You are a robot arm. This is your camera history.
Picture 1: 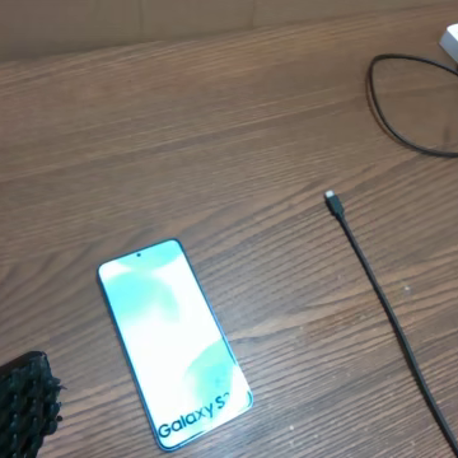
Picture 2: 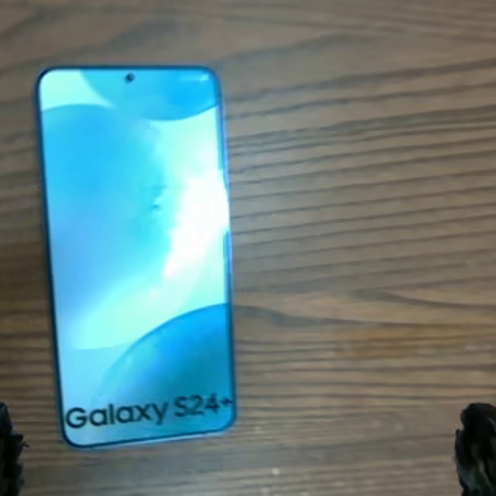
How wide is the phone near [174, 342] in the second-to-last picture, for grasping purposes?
7.6 cm
